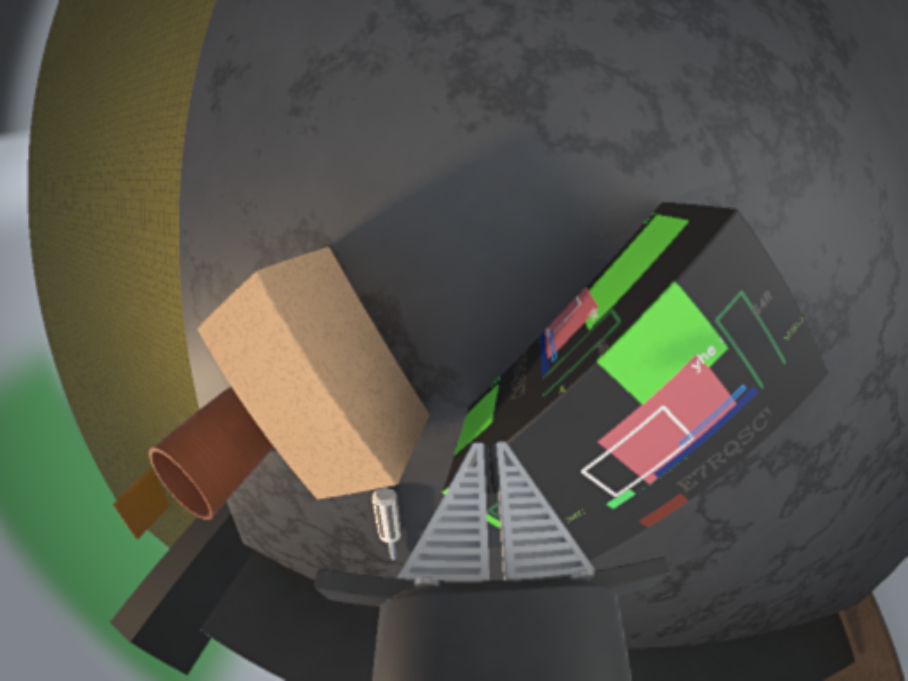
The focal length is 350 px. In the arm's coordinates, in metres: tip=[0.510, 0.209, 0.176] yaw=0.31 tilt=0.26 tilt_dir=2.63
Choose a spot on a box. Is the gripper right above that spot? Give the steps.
Box: at (651, 378)
Spot straight below the gripper: (509, 332)
Gap right in the picture ≈ 0.063 m
Gap up in the picture ≈ 0.019 m (as if seen from straight overhead; perspective puts the point's pixel below the landing spot)
Picture right, in the arm's axes = (cos(yaw), sin(yaw)) = (cos(0.31), sin(0.31)) = (0.952, 0.305)
Picture up, in the arm's axes = (-sin(yaw), cos(yaw)) = (-0.305, 0.952)
Move = gap right * picture right + gap up * picture up = 0.063 * (0.952, 0.305) + 0.019 * (-0.305, 0.952) = (0.054, 0.037) m
Goal = tip + move = (0.510, 0.209) + (0.054, 0.037) = (0.564, 0.246) m
Distance to move = sqrt(0.054^2 + 0.037^2) = 0.065 m
Lined up (within 0.02 m)? 0.065 >= 0.02, so no
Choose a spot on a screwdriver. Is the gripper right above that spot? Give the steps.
Screwdriver: at (387, 516)
Spot straight below the gripper: (509, 332)
Gap right in the picture ≈ -0.093 m
Gap up in the picture ≈ -0.175 m
Picture right, in the arm's axes = (cos(yaw), sin(yaw)) = (cos(0.31), sin(0.31)) = (0.952, 0.305)
Picture up, in the arm's axes = (-sin(yaw), cos(yaw)) = (-0.305, 0.952)
Move = gap right * picture right + gap up * picture up = -0.093 * (0.952, 0.305) + (-0.175) * (-0.305, 0.952) = (-0.035, -0.195) m
Goal = tip + move = (0.510, 0.209) + (-0.035, -0.195) = (0.475, 0.014) m
Distance to move = sqrt((-0.035)^2 + (-0.195)^2) = 0.198 m
Lined up (within 0.02 m)? 0.198 >= 0.02, so no
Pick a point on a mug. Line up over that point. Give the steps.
Mug: at (210, 454)
Spot straight below the gripper: (509, 332)
Gap right in the picture ≈ -0.221 m
Gap up in the picture ≈ -0.090 m
Picture right, in the arm's axes = (cos(yaw), sin(yaw)) = (cos(0.31), sin(0.31)) = (0.952, 0.305)
Picture up, in the arm's axes = (-sin(yaw), cos(yaw)) = (-0.305, 0.952)
Move = gap right * picture right + gap up * picture up = -0.221 * (0.952, 0.305) + (-0.090) * (-0.305, 0.952) = (-0.183, -0.153) m
Goal = tip + move = (0.510, 0.209) + (-0.183, -0.153) = (0.327, 0.056) m
Distance to move = sqrt((-0.183)^2 + (-0.153)^2) = 0.239 m
Lined up to begin with (within 0.02 m)? 0.239 >= 0.02, so no
